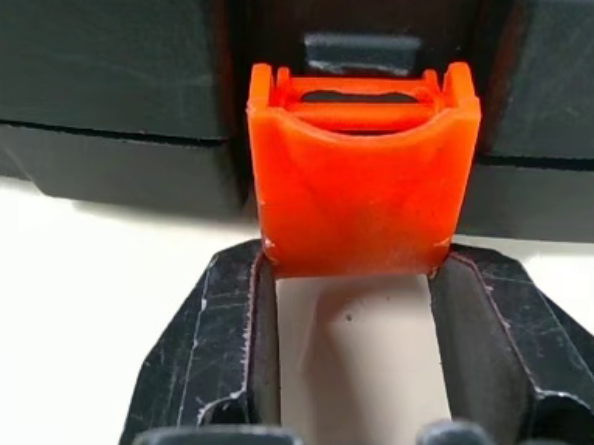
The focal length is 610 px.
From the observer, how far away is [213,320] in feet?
0.243

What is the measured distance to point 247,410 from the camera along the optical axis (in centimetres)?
6.1

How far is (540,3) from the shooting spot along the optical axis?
68 millimetres

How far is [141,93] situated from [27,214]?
0.188ft

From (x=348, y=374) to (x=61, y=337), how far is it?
0.174ft

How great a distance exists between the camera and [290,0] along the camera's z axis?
0.266 ft

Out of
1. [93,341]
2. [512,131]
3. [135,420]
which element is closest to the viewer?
[135,420]

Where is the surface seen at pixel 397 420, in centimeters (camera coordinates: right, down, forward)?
(1.8, 3.6, 10.8)

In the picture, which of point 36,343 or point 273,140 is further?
point 36,343

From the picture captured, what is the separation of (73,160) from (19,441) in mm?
48

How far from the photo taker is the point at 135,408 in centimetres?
6.2

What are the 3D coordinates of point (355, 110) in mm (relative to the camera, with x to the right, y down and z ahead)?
(8, -15, 81)

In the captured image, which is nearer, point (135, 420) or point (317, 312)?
point (135, 420)

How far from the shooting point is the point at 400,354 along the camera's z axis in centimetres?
11.4

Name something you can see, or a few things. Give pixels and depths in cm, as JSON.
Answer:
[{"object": "orange latch", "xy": [360, 179], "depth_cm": 8.1}]

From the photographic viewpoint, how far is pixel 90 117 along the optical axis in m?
0.092

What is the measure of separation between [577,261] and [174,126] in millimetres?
82

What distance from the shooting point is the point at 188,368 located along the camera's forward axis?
0.066m
